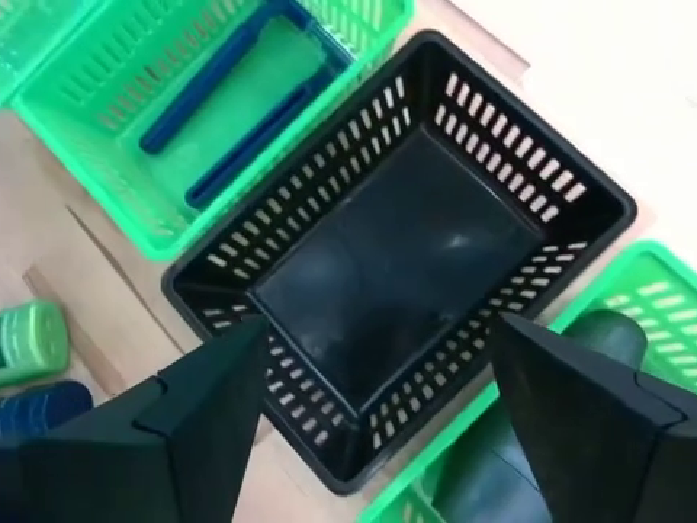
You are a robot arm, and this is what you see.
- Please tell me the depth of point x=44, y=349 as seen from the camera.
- approximately 22.7 centimetres
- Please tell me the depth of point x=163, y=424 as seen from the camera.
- approximately 6.0 centimetres
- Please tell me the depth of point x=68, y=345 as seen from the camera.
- approximately 24.7 centimetres
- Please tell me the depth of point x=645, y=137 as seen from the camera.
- approximately 23.0 centimetres
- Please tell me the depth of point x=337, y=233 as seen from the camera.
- approximately 23.8 centimetres
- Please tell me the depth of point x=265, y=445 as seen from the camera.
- approximately 23.0 centimetres
